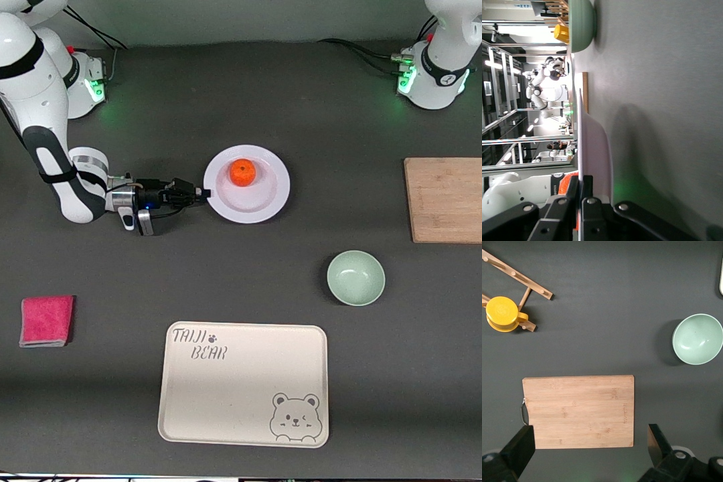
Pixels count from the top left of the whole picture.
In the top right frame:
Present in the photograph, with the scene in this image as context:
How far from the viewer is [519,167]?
139.7cm

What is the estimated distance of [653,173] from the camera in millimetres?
177

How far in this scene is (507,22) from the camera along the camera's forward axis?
1793 mm

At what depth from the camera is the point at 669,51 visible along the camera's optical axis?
0.466 feet

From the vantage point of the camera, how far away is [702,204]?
11.5cm

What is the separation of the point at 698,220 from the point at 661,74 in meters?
0.10

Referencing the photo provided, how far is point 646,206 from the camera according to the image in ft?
0.64

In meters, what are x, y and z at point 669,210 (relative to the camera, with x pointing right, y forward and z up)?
(0.052, 0.153, -0.070)

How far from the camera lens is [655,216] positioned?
0.341 ft

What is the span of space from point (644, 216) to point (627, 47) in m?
0.19

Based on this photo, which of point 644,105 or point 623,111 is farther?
point 623,111

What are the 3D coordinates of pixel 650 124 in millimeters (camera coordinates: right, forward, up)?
(43, 178, -3)

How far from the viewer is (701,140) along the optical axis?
0.11m

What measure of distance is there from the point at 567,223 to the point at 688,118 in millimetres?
96

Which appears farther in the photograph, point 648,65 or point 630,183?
point 630,183

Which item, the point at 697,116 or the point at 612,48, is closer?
the point at 697,116

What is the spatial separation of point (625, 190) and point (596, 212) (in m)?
0.17
